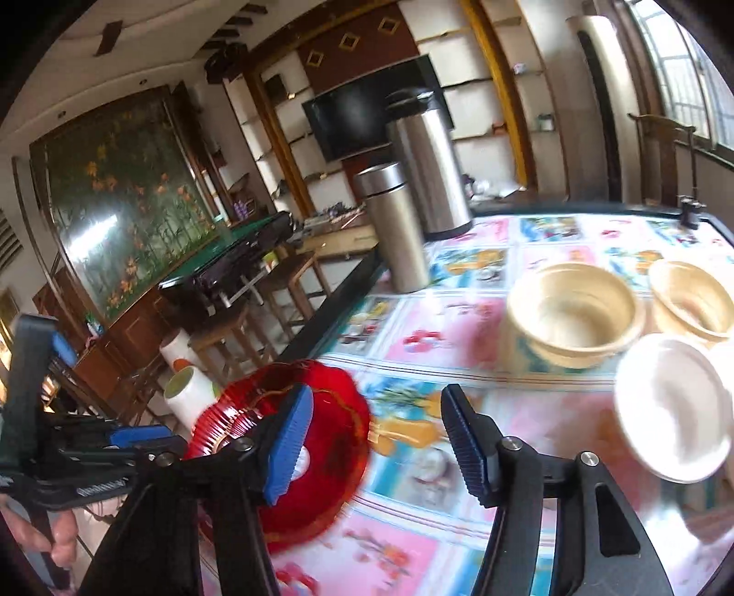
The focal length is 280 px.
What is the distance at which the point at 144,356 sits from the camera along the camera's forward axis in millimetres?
1991

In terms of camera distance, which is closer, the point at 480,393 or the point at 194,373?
the point at 480,393

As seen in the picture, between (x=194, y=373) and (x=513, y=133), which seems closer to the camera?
(x=194, y=373)

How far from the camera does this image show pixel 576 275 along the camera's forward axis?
0.841 feet

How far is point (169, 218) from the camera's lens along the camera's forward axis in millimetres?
2301

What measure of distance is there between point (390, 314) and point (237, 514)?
34.3 cm

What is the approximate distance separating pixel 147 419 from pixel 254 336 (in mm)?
1212

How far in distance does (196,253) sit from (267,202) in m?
1.025

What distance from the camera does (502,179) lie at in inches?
78.48

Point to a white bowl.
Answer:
[670,407]

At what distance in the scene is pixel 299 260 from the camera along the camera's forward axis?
169.5cm

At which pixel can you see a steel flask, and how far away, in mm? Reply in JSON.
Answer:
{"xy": [396, 229], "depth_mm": 365}

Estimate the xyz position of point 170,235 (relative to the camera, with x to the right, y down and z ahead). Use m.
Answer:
(-2.165, -0.845, 2.332)

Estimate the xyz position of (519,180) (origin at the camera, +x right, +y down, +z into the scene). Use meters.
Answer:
(1.167, -1.088, 1.878)

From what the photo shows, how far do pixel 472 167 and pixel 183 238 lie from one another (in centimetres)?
296.6

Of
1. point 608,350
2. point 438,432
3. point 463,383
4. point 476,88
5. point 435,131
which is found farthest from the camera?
point 476,88

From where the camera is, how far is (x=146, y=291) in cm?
207.8

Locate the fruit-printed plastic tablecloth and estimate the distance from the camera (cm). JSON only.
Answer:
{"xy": [436, 458], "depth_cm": 20.3}

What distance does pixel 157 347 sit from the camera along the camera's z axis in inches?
83.69

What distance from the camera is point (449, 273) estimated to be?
422 mm
